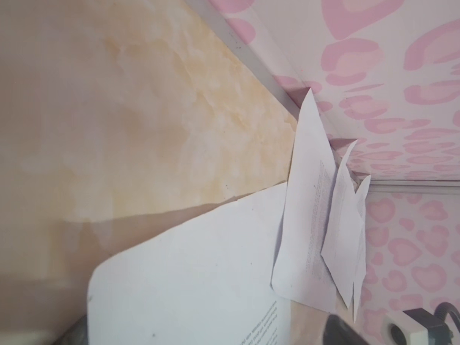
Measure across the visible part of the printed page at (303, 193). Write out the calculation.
Actual size ≈ 22.4 cm
Edges: (303, 102), (304, 304)
Size in pixels = √((304 - 303)² + (304 - 102)²) = 202 px
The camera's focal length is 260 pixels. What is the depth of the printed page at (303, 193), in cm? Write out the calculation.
Depth = focal length × actual size / size in pixels = 260 × 22.4 / 202 = 28.8 cm
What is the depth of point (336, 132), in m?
0.418
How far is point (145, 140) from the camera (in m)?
0.118
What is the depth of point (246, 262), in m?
0.195
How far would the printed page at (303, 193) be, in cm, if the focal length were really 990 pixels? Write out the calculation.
Depth = focal length × actual size / size in pixels = 990 × 22.4 / 202 = 109.8 cm
